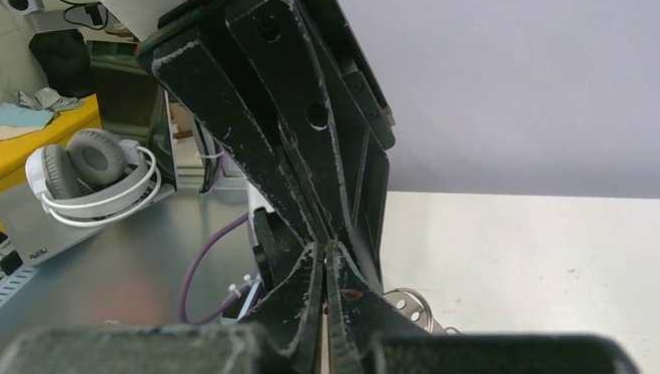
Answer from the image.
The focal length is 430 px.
* **the surface at (590, 76) distance from lens:** 59.5 cm.
* **distance camera to the surface at (444, 261):** 54.3 cm.
* **distance camera to the surface at (222, 241):** 63.0 cm.
* **the surface at (32, 137) or the surface at (608, 286) farther away:** The surface at (32, 137).
* **the surface at (320, 212) or the surface at (79, 109) farther away:** The surface at (79, 109).
* **the surface at (222, 241) to the surface at (79, 109) straight line:** 219.0 cm.
